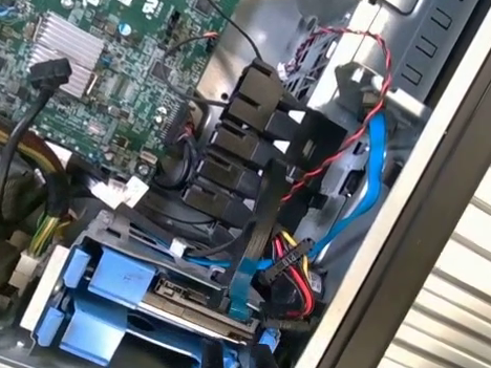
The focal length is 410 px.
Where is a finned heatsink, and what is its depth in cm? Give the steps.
Pixel: (64, 46)
Edges: (35, 40), (92, 69)
Apparent size = √((92 - 35)² + (69 - 40)²) = 64 px
Physical size ≈ 4.3 cm
Depth = focal length · physical size / apparent size = 410 · 4.3 / 64 = 27.5 cm
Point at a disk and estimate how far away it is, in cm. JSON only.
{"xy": [197, 310], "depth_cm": 21.8}
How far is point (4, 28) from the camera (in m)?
0.292
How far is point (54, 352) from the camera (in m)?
0.221
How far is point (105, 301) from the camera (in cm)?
22.2
